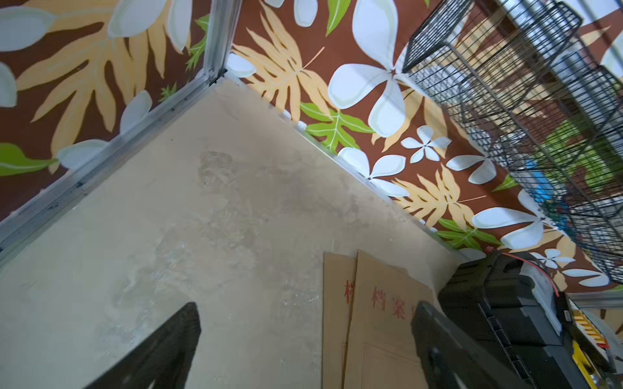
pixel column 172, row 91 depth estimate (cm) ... 44.8
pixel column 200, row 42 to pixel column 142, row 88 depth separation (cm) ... 7.8
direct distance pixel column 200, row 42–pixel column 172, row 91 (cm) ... 10.9
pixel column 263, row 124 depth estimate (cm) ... 49.0
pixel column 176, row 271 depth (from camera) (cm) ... 30.5
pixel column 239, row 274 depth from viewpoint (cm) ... 34.0
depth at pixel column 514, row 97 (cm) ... 37.6
